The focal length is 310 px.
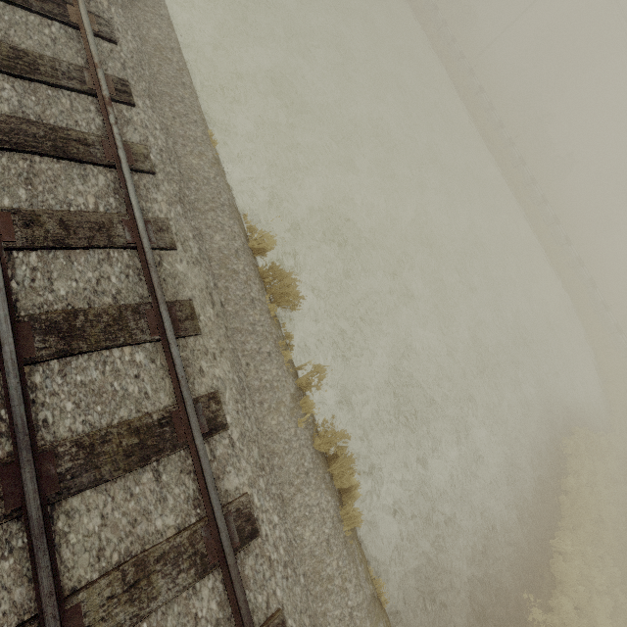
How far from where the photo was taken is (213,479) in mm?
3807

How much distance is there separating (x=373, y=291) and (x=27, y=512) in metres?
8.32

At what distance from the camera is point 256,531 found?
4.04m

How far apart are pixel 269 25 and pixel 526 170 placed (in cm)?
2561

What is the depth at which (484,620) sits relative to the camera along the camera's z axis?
22.4 feet

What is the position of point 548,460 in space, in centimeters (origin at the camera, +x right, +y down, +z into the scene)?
(857, 538, 1145)

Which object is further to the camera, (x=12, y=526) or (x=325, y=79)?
(x=325, y=79)

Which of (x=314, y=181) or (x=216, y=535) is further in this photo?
(x=314, y=181)

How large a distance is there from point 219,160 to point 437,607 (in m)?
10.5

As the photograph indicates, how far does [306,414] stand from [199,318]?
8.17ft

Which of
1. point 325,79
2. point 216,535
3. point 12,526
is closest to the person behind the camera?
point 12,526

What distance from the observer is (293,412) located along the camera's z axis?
17.2 ft

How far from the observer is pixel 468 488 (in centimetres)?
830

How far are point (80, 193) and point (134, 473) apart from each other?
3.77 metres

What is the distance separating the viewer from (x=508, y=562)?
8.05 meters

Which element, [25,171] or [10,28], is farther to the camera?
[10,28]

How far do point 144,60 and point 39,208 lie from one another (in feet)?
13.7

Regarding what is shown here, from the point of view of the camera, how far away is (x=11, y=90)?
431 centimetres

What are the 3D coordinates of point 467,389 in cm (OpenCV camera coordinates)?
(505, 249, 1027)

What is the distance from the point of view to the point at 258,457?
451cm

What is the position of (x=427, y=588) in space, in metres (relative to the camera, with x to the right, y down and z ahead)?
(2.30, 5.54, 6.32)

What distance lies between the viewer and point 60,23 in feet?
16.9

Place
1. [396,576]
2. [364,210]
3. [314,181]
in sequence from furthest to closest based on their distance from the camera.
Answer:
[364,210], [314,181], [396,576]
